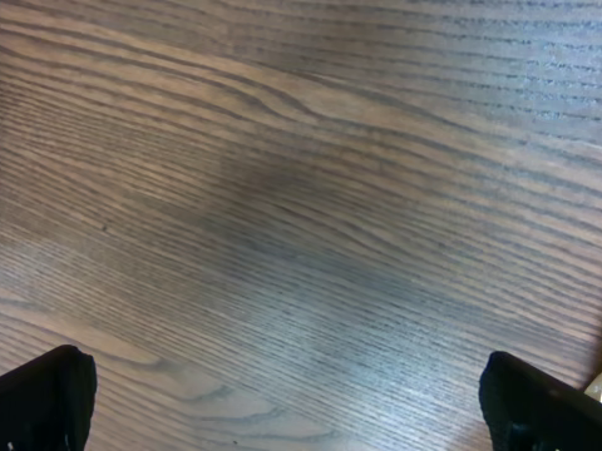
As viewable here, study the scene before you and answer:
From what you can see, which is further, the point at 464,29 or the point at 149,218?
the point at 149,218

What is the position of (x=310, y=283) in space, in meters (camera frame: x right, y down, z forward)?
(0.004, 0.027, 0.191)

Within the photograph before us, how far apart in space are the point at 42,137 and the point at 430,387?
0.23m

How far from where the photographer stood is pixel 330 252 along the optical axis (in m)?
0.18

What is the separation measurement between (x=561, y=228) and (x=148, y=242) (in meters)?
0.18

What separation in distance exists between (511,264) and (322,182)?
0.08 meters

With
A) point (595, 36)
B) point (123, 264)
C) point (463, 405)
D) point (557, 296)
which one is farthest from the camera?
point (123, 264)

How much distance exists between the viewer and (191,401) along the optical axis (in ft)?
0.75

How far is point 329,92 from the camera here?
0.544 feet

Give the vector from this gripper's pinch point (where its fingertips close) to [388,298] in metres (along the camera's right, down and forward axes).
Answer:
(0.044, -0.001, 0.088)

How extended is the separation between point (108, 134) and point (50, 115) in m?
0.04

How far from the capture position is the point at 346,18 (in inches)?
6.18

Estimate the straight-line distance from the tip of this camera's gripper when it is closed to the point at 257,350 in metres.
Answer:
0.12

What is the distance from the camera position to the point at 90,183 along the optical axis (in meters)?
0.21

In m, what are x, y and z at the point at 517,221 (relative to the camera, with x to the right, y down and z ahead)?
(0.084, -0.002, 0.161)

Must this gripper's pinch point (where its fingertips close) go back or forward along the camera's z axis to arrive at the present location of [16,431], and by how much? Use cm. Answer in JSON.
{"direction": "back", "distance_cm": 2.4}

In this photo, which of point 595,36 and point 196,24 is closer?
point 595,36

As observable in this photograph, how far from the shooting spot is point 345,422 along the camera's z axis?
20.7cm

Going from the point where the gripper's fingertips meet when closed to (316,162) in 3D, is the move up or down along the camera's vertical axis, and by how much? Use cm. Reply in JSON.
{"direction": "up", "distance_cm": 6.1}

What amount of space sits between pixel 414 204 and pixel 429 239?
1.6 centimetres

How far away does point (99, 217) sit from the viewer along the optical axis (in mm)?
211

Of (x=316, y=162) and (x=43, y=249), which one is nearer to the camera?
(x=316, y=162)

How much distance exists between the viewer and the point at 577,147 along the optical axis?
0.15 metres

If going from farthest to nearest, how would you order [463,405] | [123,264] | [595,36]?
[123,264] > [463,405] > [595,36]

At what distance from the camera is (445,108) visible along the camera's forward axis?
0.16 metres

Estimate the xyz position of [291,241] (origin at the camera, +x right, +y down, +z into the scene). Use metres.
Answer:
(-0.005, 0.007, 0.187)

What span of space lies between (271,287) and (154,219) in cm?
6.8
